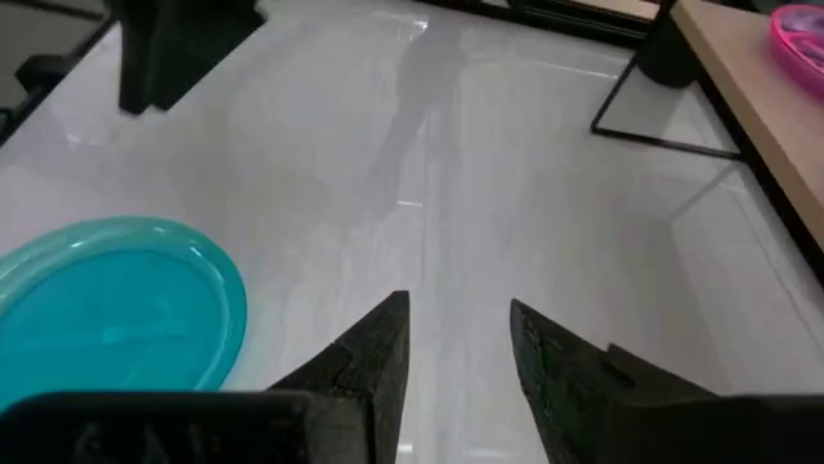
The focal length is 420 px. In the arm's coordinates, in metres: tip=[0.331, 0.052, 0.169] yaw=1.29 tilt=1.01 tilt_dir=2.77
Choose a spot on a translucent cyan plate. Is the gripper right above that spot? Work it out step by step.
Translucent cyan plate: pixel (124, 295)
Going straight down, the gripper lands at: (391, 440)
Error right in the picture ~ -0.171 m
Error up in the picture ~ 0.074 m
Picture right, in the arm's axes = (cos(yaw), sin(yaw)) = (cos(1.29), sin(1.29)) = (0.277, 0.961)
Picture up, in the arm's axes = (-sin(yaw), cos(yaw)) = (-0.961, 0.277)
Move = error right * picture right + error up * picture up = -0.171 * (0.277, 0.961) + 0.074 * (-0.961, 0.277) = (-0.118, -0.144) m
New position = tip + move = (0.331, 0.052) + (-0.118, -0.144) = (0.213, -0.092) m
Length of the move = sqrt((-0.118)**2 + (-0.144)**2) = 0.186 m
Lined up (within 0.02 m)? 0.186 >= 0.02, so no
